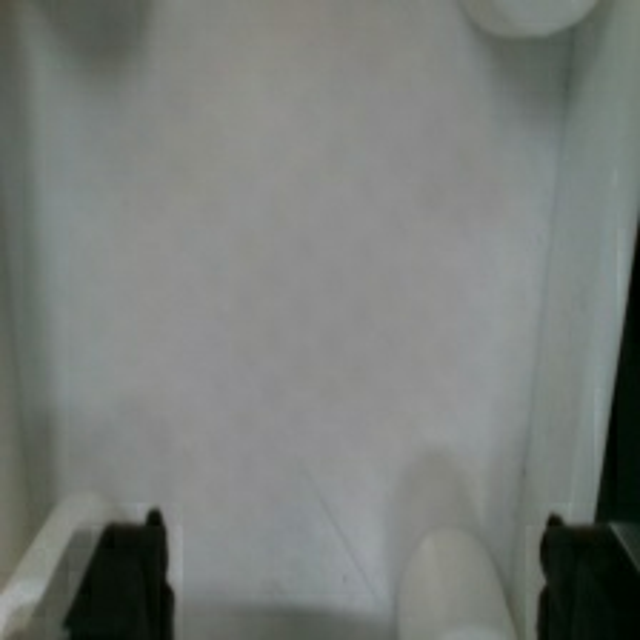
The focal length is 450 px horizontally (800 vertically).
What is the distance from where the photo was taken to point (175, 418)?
13.6 cm

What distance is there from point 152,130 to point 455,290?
0.284ft

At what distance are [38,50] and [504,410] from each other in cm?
14.0

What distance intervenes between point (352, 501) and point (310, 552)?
0.02 meters

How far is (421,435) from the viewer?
0.14 metres

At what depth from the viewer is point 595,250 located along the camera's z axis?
0.11m

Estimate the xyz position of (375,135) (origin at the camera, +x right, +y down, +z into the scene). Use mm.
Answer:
(14, -27, 120)

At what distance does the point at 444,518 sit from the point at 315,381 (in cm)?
4.7

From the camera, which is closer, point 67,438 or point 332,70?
point 332,70

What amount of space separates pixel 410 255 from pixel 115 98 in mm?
83

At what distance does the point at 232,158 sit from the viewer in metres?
0.12

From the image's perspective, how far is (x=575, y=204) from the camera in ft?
0.38

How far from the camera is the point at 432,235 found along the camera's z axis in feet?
0.41

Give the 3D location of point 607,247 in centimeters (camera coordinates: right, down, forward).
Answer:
(6.5, -0.9, 10.5)

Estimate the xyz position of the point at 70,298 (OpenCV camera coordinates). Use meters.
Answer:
(-0.073, -0.003, 0.130)

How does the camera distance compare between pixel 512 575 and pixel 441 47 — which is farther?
pixel 512 575

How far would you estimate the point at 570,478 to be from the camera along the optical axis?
0.387 ft

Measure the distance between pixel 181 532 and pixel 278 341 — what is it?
0.05 m

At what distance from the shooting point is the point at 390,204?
0.12 meters

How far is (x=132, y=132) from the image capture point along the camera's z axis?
0.12 metres

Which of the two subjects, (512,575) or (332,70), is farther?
(512,575)
